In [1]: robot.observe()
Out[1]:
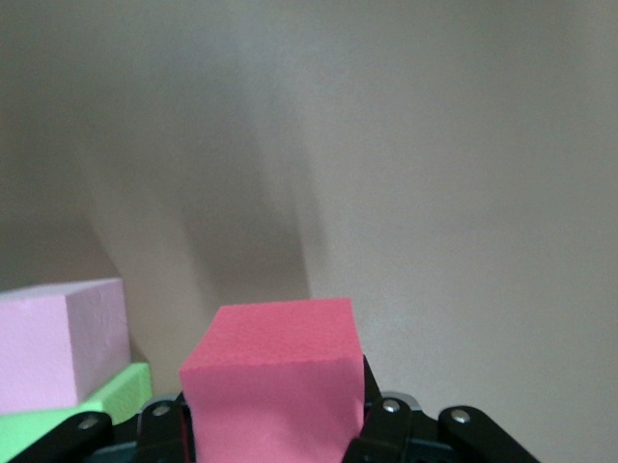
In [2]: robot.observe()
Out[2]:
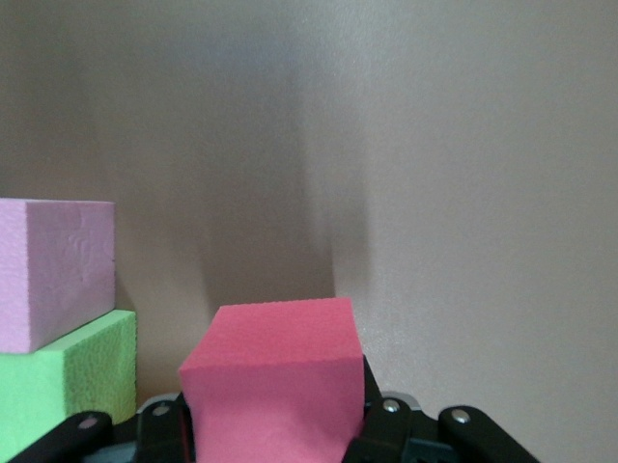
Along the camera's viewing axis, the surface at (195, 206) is 0.203 meters out.
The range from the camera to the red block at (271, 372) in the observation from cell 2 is 0.111 meters.
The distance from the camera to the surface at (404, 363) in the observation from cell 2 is 0.210 meters.
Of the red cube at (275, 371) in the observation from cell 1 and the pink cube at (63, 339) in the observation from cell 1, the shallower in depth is the red cube.
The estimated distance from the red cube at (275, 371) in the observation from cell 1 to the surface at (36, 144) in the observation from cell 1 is 0.246 meters.
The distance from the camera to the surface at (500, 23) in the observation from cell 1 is 0.262 meters.
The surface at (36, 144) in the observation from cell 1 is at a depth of 0.252 meters.
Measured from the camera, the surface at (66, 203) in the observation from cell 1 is 0.254 meters away.
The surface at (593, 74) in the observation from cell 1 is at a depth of 0.264 meters.
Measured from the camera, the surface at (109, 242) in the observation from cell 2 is 0.199 meters away.
